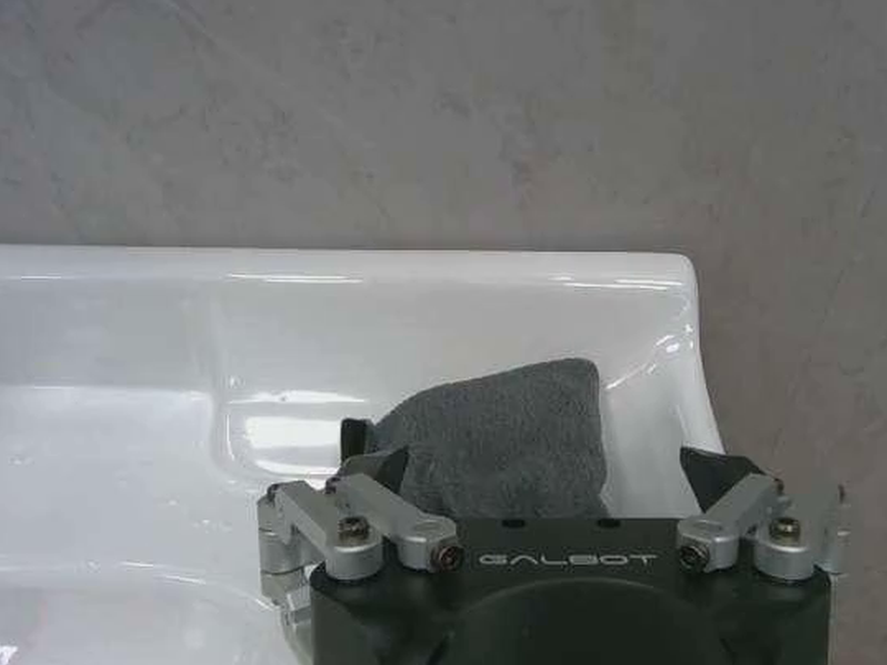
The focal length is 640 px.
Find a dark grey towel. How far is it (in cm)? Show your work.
Pixel: (506, 445)
Edge pixels: (374, 437), (599, 437)
Span in pixels = 599 − 374 = 225 px
Physical span ≈ 8.7 cm
Distance from the camera = focal length × physical span ÷ span in pixels = 640 × 8.7 ÷ 225 = 24.7 cm
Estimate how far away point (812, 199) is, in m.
0.286
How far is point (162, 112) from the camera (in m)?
0.258
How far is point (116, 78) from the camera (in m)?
0.249
